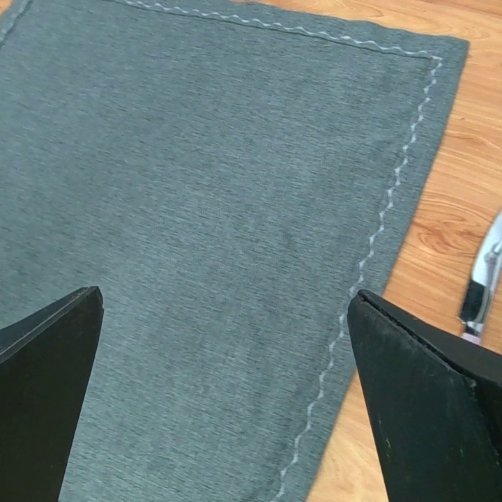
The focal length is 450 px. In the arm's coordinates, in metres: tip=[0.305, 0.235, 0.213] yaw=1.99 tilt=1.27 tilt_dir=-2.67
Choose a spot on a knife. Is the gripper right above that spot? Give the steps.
Knife: pixel (495, 246)
Where the gripper would land: (274, 373)
Offset right in the image ≈ 0.167 m
Offset up in the image ≈ 0.084 m
Image right, in the arm's axes = (cos(yaw), sin(yaw)) = (cos(1.99), sin(1.99)) = (-0.407, 0.913)
Image up, in the arm's axes = (-sin(yaw), cos(yaw)) = (-0.913, -0.407)
Move = offset right · image right + offset up · image up = 0.167 · (-0.407, 0.913) + 0.084 · (-0.913, -0.407) = (-0.145, 0.118) m
New position = tip + move = (0.305, 0.235) + (-0.145, 0.118) = (0.160, 0.353) m
Length of the move = √((-0.145)² + 0.118²) = 0.187 m
Lined up (within 0.02 m)? 0.187 ≥ 0.02, so no
